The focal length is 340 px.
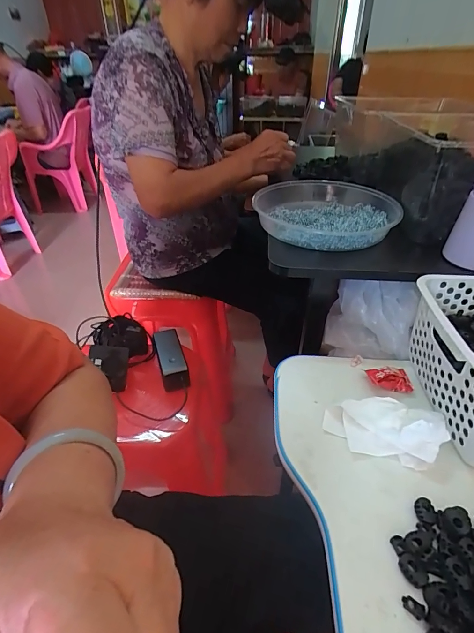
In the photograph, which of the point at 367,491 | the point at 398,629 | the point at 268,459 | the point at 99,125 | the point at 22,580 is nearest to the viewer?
the point at 22,580

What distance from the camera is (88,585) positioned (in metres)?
0.105

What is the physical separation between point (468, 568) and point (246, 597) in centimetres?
27.8

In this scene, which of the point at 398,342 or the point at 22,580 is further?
the point at 398,342

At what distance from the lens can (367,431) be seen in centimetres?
37.0

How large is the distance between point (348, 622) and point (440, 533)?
109 mm

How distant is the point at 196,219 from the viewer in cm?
81.8

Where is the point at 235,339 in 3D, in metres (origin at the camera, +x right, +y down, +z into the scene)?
(-0.005, 0.101, 1.508)

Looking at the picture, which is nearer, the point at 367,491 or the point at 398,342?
the point at 367,491

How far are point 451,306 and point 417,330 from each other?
61 mm

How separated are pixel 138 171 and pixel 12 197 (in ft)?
7.488

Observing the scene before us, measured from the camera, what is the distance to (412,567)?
10.80 inches

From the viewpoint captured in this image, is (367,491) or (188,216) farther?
(188,216)

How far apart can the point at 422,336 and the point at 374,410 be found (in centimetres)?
11.6

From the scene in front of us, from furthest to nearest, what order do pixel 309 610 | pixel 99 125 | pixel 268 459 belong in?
pixel 268 459 > pixel 99 125 > pixel 309 610

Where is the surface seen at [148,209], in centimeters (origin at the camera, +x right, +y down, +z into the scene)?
(-17.4, -21.0, 68.0)

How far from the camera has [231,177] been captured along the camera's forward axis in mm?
675

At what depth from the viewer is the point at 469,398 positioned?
12.97 inches

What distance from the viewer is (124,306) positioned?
0.975 meters

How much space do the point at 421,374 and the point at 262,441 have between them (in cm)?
85.6

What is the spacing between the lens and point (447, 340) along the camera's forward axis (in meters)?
0.341

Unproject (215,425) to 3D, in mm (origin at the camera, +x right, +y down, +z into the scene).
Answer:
(-62, 318, 1008)

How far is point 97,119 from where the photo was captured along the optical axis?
30.43 inches
